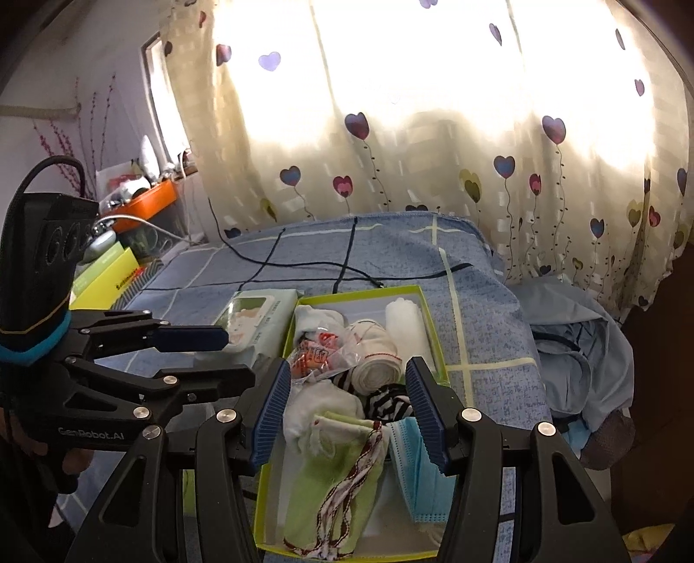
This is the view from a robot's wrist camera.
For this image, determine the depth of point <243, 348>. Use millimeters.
237 mm
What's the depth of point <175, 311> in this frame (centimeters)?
42.5 cm
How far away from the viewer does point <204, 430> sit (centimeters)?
6.7 cm
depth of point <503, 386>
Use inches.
8.6 in
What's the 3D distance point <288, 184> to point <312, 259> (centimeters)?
21.3 cm
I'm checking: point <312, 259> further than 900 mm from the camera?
no
